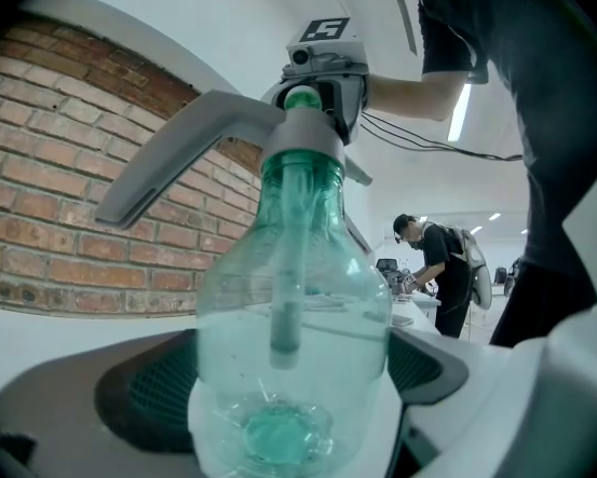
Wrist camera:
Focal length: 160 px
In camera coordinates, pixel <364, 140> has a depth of 211 cm.
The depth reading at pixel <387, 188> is 264 cm.
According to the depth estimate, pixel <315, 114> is 11 cm from the camera.
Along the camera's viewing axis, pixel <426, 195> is 241 cm out.
